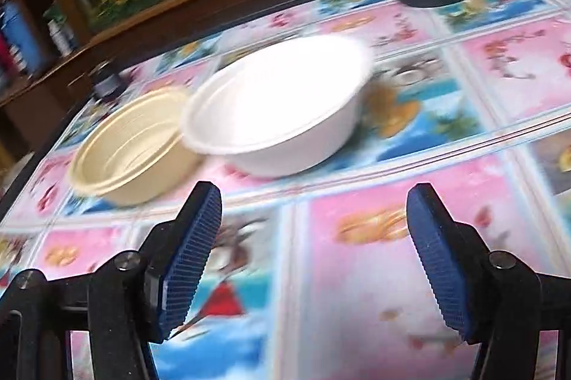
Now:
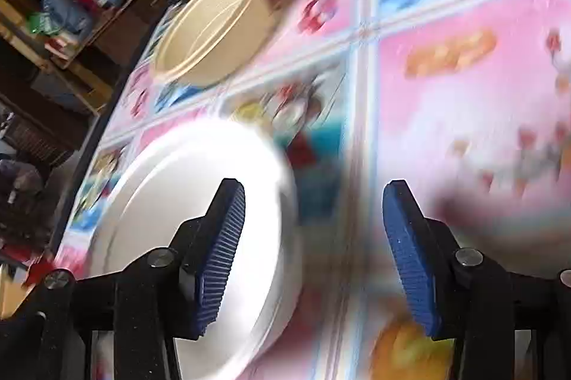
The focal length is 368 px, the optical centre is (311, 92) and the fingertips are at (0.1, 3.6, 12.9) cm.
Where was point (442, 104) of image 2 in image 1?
[373, 272]
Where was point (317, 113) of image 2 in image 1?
[244, 265]
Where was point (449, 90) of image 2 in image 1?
[381, 258]
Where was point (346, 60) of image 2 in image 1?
[277, 216]
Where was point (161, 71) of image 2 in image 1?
[80, 180]
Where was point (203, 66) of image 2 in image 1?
[125, 188]
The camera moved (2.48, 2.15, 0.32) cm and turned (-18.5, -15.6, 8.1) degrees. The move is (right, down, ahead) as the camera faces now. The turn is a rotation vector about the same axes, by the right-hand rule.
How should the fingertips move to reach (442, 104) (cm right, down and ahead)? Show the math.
Same point in image 1: (373, 272)
Lens distortion: large, but it mostly cancels out here
With the camera's turn undone = (373, 272) rotated by (18.5, 15.6, -8.1) degrees = (490, 133)
Shift in x = 490 - 442 = 48 px
Pixels from centre = 490 - 311 = 179 px
Depth = (focal length * move right - pixels from centre * move ahead) / shift = (368 * 2.48 - 179 * 0.32) / 48 = (912.64 - 57.28) / 48 = 855.36 / 48 = 17.8 cm
Right of the camera ~ 6.6 cm
Down from the camera ~ 0.6 cm
Offset = (right, down, depth) - fingertips = (6.6, 0.6, 17.8) - (0.1, 3.6, 12.9) = (6.5, -3.0, 4.9) cm
Would closing now pinch that exact spot? no
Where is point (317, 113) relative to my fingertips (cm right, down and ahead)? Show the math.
Same point in image 1: (244, 265)
Lens distortion: too large to triangulate
Depth ~ 22.4 cm
Right of the camera = (x - centre x) * depth / focal length = (317 - 311) * 22.4 / 368 = 0.4 cm
Down from the camera = (y - centre y) * depth / focal length = (113 - 92) * 22.4 / 368 = 1.3 cm
Offset = (right, down, depth) - fingertips = (0.4, 1.3, 22.4) - (0.1, 3.6, 12.9) = (0.3, -2.3, 9.5) cm
Would closing now pinch that exact spot? no
